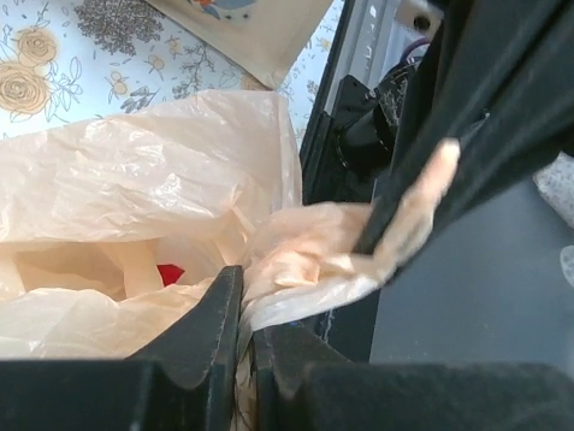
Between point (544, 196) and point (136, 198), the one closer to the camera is point (136, 198).
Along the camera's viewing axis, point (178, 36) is 42.9 cm out.
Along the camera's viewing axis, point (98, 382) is 3.3 cm out.
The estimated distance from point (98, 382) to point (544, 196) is 82.0 cm.
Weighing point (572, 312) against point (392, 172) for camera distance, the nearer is point (392, 172).
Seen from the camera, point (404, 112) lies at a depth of 15.0 cm.
